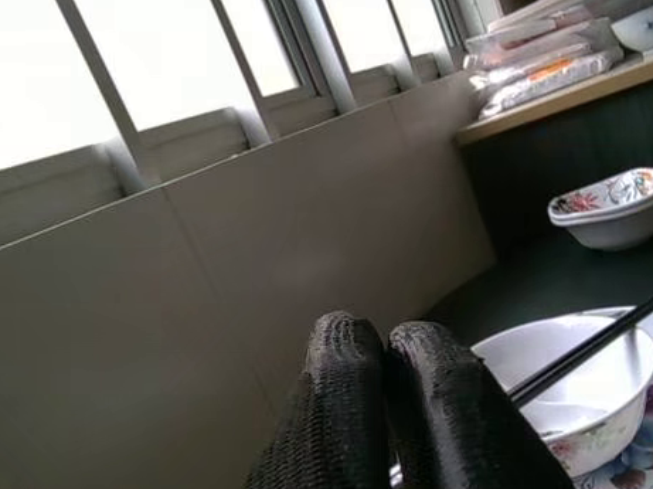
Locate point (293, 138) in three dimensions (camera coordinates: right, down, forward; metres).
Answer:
(-0.033, -0.108, 0.598)

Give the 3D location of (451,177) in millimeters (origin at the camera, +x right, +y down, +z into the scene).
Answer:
(182, -96, 843)

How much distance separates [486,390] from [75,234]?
376 millimetres

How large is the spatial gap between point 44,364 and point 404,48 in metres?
0.772

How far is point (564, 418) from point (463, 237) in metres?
0.515

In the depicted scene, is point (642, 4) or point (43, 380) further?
point (642, 4)

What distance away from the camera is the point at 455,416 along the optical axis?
6.7 centimetres

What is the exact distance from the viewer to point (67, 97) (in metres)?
0.511

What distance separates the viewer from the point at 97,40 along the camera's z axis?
1.772ft

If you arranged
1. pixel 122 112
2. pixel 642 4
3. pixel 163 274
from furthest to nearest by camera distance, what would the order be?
1. pixel 642 4
2. pixel 122 112
3. pixel 163 274

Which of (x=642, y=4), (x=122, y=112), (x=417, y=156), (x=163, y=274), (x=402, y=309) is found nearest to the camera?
(x=163, y=274)

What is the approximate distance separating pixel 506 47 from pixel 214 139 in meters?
0.539

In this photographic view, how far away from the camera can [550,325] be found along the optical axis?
1.340 ft

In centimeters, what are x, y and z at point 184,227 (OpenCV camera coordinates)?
(-11.2, -1.3, 46.5)

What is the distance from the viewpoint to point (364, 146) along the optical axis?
696 mm

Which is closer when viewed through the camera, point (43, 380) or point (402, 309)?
point (43, 380)

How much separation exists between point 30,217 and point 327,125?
319mm

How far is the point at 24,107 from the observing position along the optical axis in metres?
0.481

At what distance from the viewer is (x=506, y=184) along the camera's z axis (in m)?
0.870

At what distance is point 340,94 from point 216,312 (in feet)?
1.479

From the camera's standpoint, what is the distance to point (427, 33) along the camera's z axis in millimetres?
1072

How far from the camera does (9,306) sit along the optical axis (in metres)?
0.352

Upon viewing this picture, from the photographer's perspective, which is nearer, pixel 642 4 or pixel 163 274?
pixel 163 274
